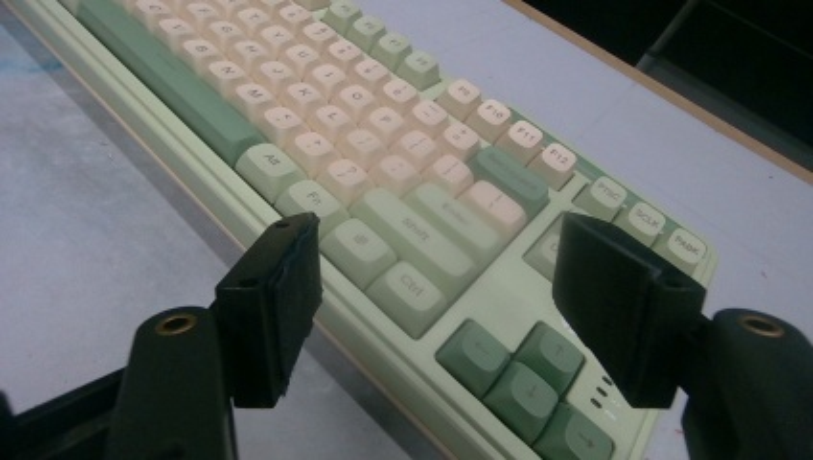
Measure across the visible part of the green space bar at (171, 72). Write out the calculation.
True size ≈ 1.8 cm
Edge pixels: (154, 90), (182, 61)
Apparent size = √((182 - 154)² + (90 - 61)²) = 40 px
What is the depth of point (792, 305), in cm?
23.5
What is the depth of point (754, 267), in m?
0.249
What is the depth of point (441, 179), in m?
0.173
